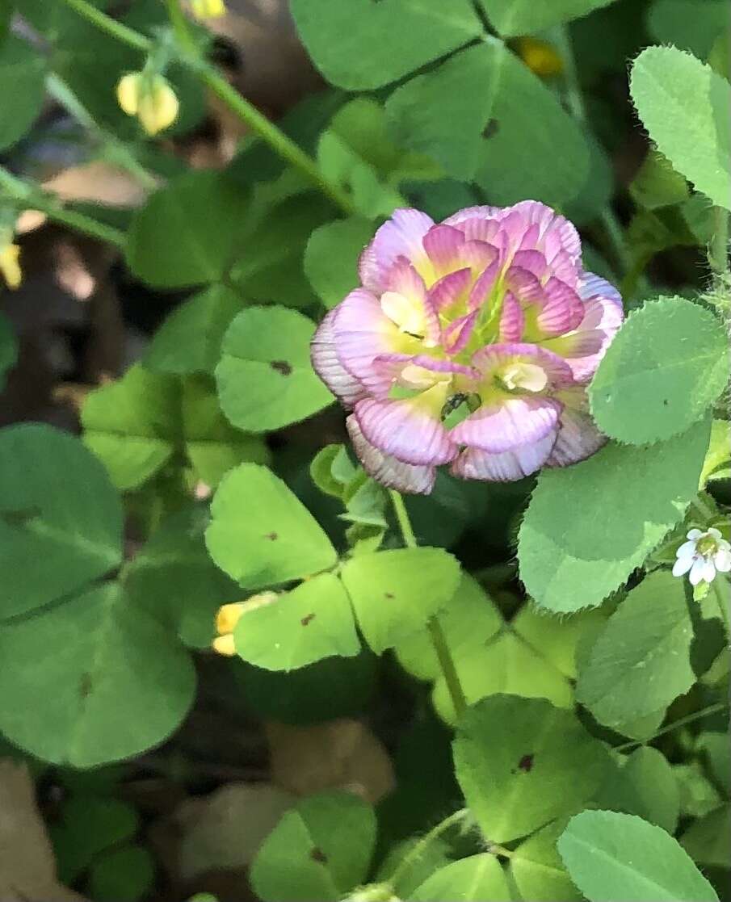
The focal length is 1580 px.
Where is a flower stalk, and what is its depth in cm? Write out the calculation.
Pixel: (434, 621)
Opposite edges: (392, 488), (461, 715)
Size in pixels = sqrt((461 - 392)^2 + (715 - 488)^2) = 237 px
True size: about 1.9 cm
Depth = focal length * true size / size in pixels = 1580 * 1.9 / 237 = 12.7 cm
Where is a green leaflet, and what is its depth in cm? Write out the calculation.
Pixel: (506, 132)
Opposite edges: (408, 83), (586, 175)
Size in pixels = sqrt((586 - 408)^2 + (175 - 83)^2) = 200 px
True size: about 1.7 cm
Depth = focal length * true size / size in pixels = 1580 * 1.7 / 200 = 13.4 cm
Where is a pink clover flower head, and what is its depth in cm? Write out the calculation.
Pixel: (468, 346)
Opposite edges: (354, 444), (579, 252)
Size in pixels = sqrt((579 - 354)^2 + (444 - 252)^2) = 296 px
True size: about 1.9 cm
Depth = focal length * true size / size in pixels = 1580 * 1.9 / 296 = 10.1 cm
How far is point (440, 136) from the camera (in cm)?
13.1
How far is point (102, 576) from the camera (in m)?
0.143
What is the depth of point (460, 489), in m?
0.139
